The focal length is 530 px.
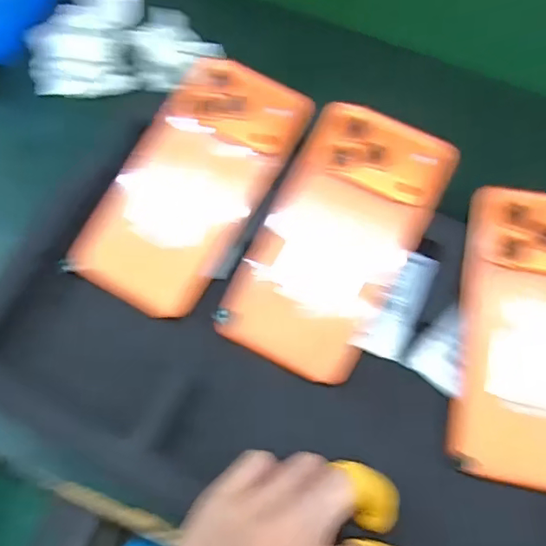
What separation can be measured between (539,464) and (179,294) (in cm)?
22.0

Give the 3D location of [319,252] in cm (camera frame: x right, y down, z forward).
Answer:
(2.8, -1.2, 31.8)

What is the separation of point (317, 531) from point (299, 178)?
0.636 feet

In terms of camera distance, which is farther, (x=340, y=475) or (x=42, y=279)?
(x=42, y=279)

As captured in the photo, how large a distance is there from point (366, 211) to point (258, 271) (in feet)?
0.242

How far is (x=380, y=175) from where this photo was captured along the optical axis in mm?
319

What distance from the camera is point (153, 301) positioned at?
31.7 centimetres

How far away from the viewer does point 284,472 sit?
259 mm

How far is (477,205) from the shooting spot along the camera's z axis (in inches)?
12.18

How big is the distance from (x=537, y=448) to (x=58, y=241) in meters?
0.306

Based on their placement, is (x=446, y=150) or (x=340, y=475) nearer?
(x=340, y=475)

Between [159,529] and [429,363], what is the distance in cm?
18.0

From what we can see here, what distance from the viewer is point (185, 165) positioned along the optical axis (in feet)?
1.086

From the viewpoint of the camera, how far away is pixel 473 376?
0.991 ft

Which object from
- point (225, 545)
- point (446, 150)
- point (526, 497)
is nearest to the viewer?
point (225, 545)

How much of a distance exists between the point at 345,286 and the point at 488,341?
3.42 inches

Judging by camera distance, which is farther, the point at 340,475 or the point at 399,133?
the point at 399,133

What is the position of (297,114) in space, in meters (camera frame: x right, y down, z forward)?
(0.016, -0.100, 0.335)

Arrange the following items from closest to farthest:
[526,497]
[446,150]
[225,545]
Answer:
[225,545], [526,497], [446,150]

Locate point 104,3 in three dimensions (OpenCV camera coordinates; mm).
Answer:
(-130, -208, 408)

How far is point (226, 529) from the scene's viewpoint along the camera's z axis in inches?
9.45

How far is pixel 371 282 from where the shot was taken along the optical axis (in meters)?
0.315

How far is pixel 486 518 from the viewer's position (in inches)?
11.28
